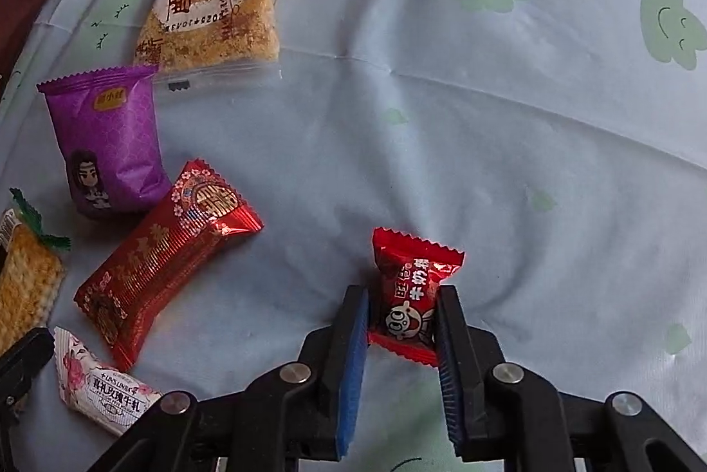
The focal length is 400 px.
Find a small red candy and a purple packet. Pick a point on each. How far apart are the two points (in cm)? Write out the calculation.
Small red candy: at (410, 264), depth ~ 11.5 cm
Purple packet: at (103, 113), depth ~ 10.5 cm
Difference in the image plane ~ 11.4 cm
Depth difference = 11.5 - 10.5 = 1.0 cm
Straight-line distance = sqrt(difference in the image plane**2 + depth difference**2) = sqrt(11.4**2 + 1.0**2) = 11.4 cm
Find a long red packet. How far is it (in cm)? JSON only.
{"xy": [128, 290], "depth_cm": 10.8}
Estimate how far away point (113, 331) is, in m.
0.109
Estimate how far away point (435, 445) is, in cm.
10.6
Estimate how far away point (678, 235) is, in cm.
12.4
